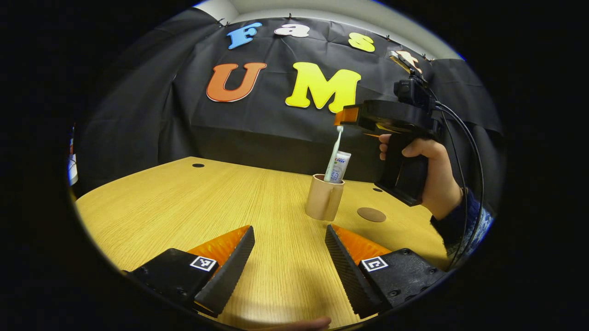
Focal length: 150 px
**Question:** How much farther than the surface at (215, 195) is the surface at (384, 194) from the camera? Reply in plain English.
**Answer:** Along the optical axis, the surface at (384, 194) is offset behind the surface at (215, 195) by 25.7 centimetres.

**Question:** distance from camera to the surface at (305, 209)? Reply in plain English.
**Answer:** Measured from the camera, the surface at (305, 209) is 32.4 centimetres away.

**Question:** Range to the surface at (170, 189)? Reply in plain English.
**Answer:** The distance from the camera to the surface at (170, 189) is 27.4 centimetres.

